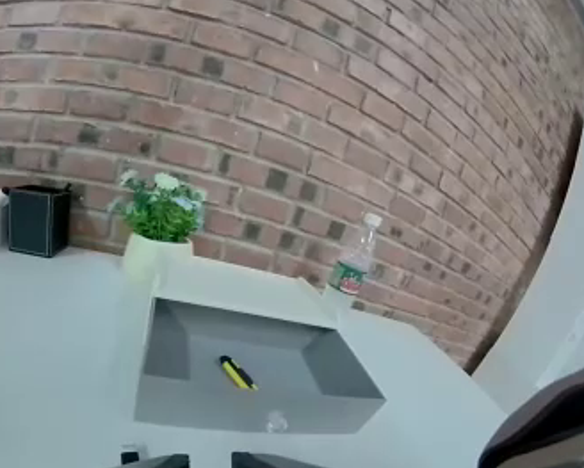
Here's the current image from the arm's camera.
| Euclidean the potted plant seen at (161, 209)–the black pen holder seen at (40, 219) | 218 mm. |
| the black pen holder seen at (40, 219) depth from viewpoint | 336 mm. |
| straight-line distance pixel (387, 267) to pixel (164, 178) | 613 mm. |
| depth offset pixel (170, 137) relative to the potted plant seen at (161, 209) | 92 mm. |
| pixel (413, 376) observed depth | 461 mm. |
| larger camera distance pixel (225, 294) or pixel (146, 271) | Pixel (146, 271). |
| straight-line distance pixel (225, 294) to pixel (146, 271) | 183 mm. |
